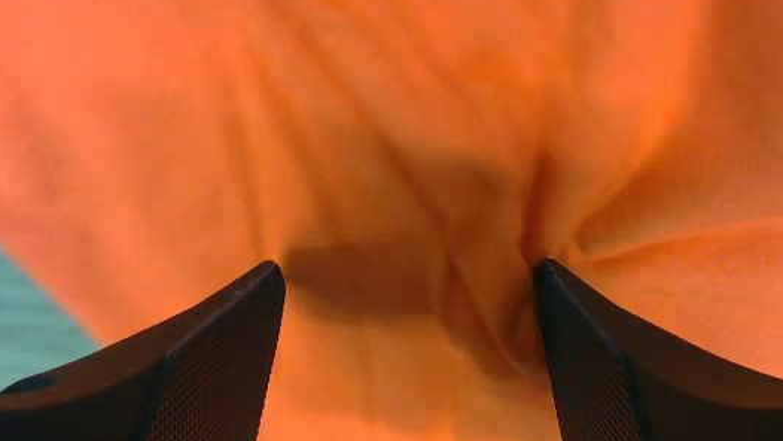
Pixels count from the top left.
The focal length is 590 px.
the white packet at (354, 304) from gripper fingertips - Not found.
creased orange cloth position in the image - (396, 17)
